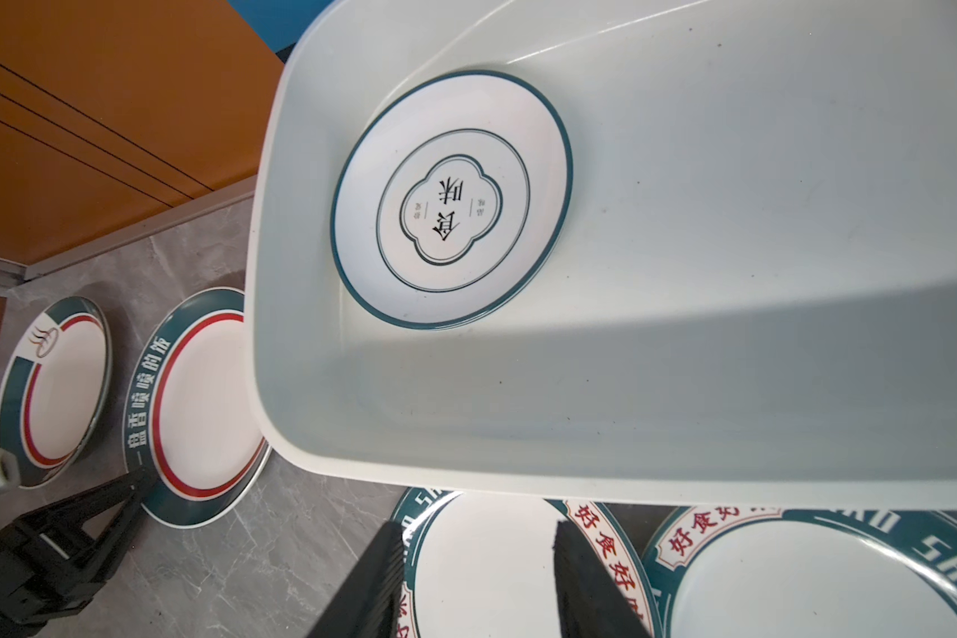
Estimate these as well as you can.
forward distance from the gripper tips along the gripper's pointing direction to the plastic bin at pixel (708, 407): 116 millimetres
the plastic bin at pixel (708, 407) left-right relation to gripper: Right
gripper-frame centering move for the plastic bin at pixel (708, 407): 140 millimetres right, 54 millimetres down
